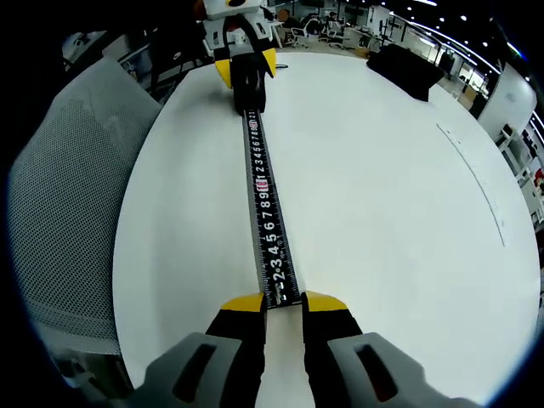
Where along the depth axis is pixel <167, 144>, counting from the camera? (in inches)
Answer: Roughly 8.5 inches from the viewpoint.
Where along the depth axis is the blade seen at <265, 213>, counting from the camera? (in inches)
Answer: Roughly 5.8 inches from the viewpoint.
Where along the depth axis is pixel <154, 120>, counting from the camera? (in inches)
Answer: Roughly 10.6 inches from the viewpoint.
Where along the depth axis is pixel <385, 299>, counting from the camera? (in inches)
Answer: Roughly 4.7 inches from the viewpoint.
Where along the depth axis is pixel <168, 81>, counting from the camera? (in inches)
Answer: Roughly 28.7 inches from the viewpoint.
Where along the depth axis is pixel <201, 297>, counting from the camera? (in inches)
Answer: Roughly 4.9 inches from the viewpoint.
